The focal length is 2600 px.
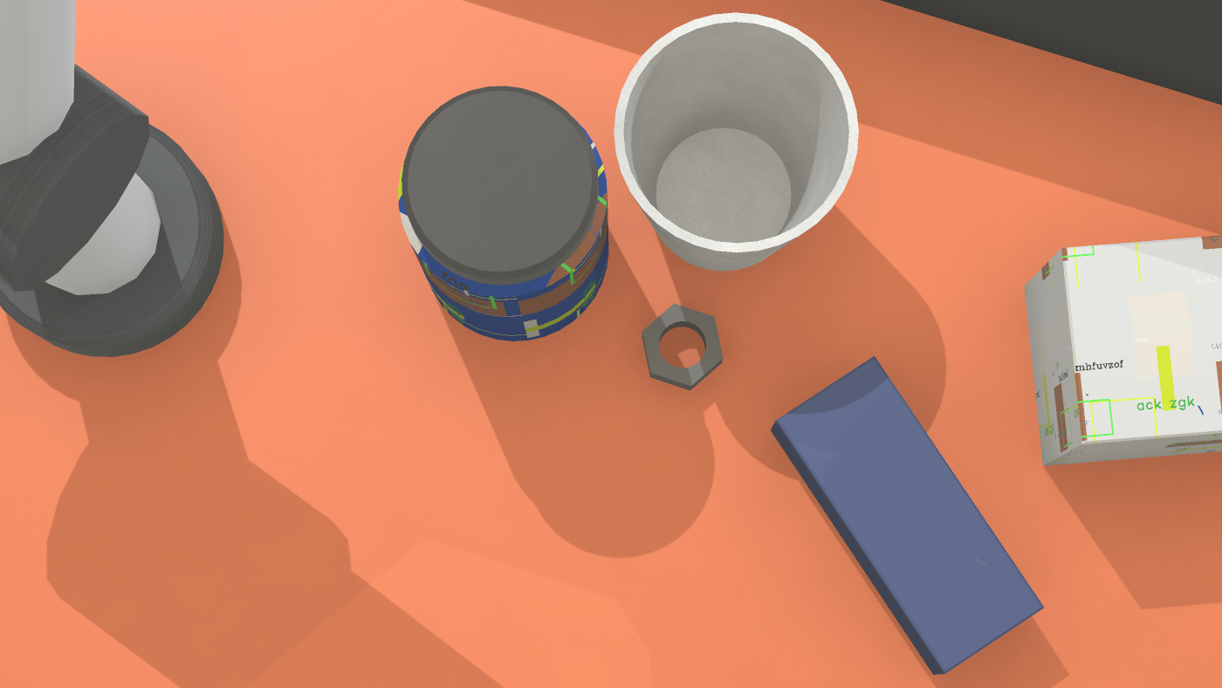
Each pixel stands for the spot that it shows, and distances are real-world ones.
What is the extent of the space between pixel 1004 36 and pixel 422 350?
23.5cm

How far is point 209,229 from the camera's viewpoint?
35.06 inches

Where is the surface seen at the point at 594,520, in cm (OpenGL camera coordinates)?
(-0.6, -6.2, -90.8)

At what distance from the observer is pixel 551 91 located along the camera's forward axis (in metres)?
0.929

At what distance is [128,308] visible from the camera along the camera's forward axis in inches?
34.78

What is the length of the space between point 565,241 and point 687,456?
0.145m

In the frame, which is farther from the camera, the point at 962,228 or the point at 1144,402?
the point at 962,228

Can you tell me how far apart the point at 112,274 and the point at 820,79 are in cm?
24.2

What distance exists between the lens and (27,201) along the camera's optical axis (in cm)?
71.1

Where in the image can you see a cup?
(735, 137)

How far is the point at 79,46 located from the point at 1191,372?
1.329ft

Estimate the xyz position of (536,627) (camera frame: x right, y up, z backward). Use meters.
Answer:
(-0.026, -0.098, -0.903)

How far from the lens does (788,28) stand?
32.37 inches

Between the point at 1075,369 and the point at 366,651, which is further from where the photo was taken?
the point at 366,651

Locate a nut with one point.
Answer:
(690, 321)

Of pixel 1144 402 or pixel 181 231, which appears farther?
pixel 181 231

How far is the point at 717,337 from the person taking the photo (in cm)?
90.3

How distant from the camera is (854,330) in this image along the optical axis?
91.7 centimetres

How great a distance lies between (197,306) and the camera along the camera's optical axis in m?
0.908
